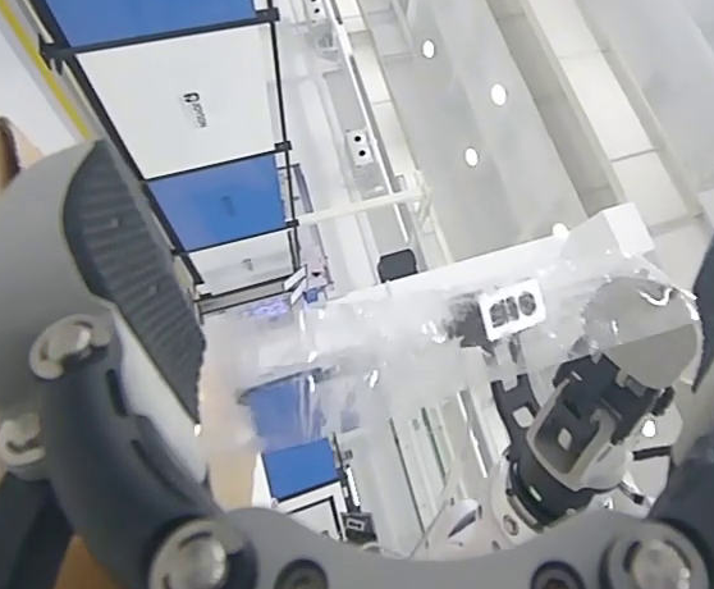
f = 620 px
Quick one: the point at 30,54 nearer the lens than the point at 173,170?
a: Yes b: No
a
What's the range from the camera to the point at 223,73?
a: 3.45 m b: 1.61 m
a
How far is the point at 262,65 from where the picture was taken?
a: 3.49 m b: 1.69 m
a
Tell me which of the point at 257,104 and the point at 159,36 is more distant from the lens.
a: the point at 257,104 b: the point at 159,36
a
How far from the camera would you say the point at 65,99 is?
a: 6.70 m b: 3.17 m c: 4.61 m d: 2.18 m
b
